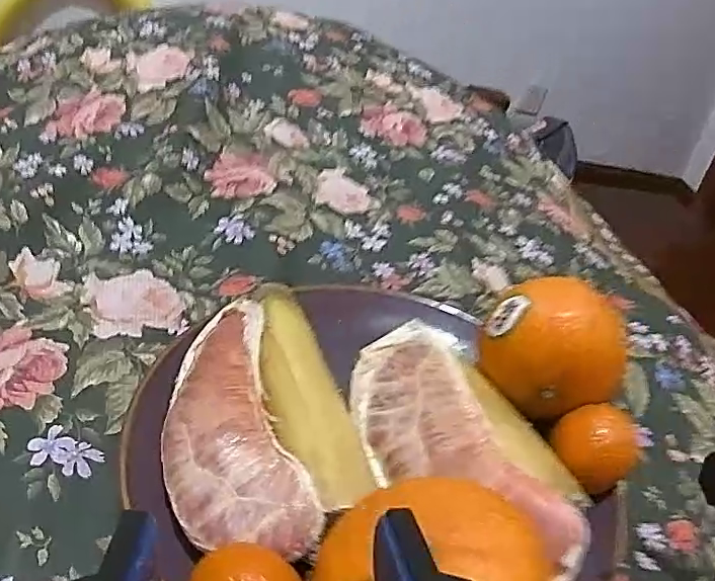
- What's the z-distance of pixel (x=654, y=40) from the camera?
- approximately 1.744 metres
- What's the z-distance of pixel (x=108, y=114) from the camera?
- approximately 0.428 metres
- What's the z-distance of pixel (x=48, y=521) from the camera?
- approximately 0.176 metres
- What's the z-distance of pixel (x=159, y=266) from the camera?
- approximately 0.315 metres
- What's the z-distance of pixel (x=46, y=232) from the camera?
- approximately 0.309 metres
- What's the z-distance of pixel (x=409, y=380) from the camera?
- approximately 0.224 metres
